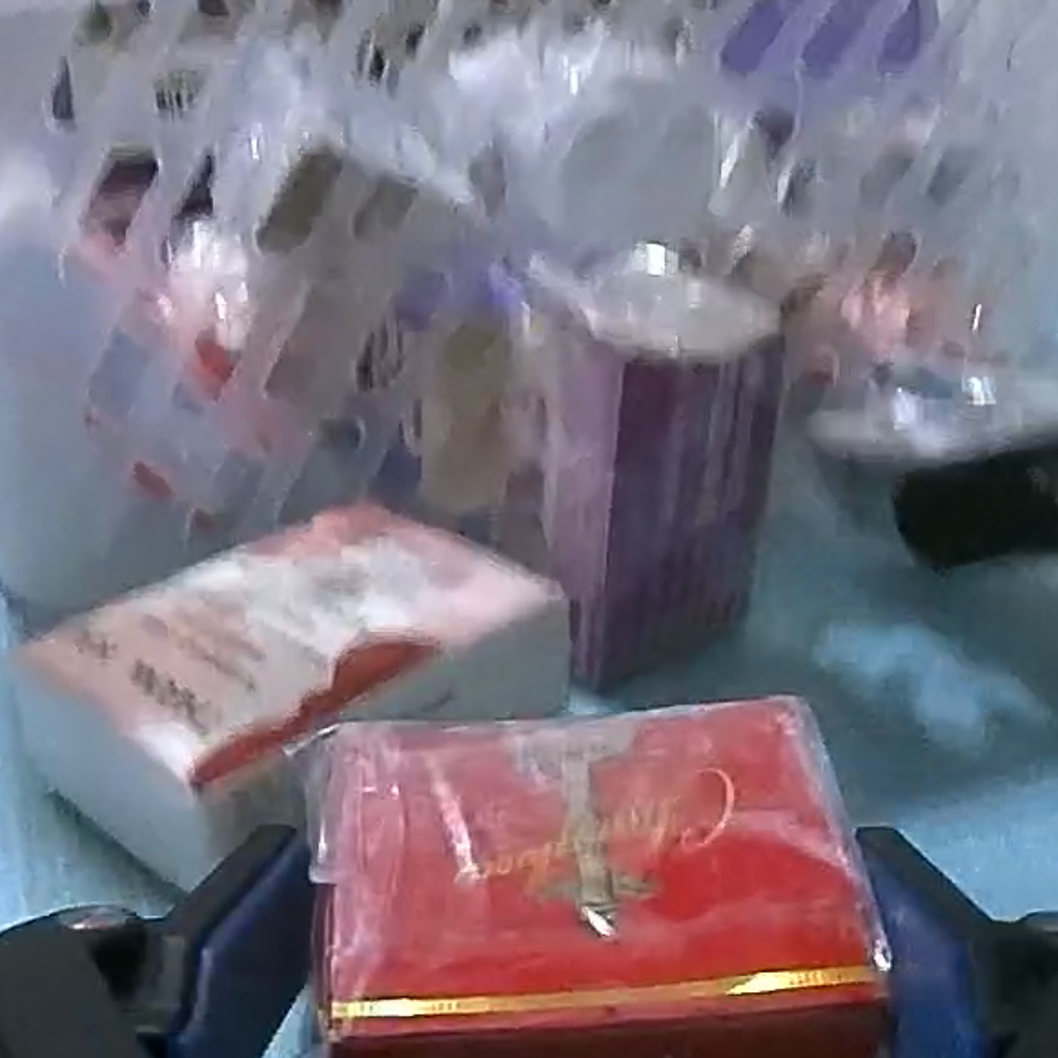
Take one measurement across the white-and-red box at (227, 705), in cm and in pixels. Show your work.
Physical size ≈ 8.0 cm
Edge pixels: (51, 789), (522, 566)
Apparent size = sqrt((522 - 51)^2 + (789 - 566)^2) = 521 px
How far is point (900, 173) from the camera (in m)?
0.251
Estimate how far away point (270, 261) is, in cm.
21.7
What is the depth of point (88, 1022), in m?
0.087
